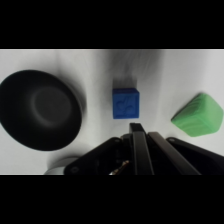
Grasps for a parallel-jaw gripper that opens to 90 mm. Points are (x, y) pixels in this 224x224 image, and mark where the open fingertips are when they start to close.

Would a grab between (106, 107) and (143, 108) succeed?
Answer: Yes

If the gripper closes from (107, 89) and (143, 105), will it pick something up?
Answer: Yes

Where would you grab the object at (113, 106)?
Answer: [[108, 102], [141, 101]]

